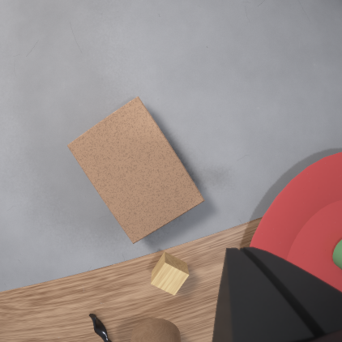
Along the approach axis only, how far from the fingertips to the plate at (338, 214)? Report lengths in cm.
11.8

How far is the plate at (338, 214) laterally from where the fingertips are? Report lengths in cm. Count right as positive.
15.1

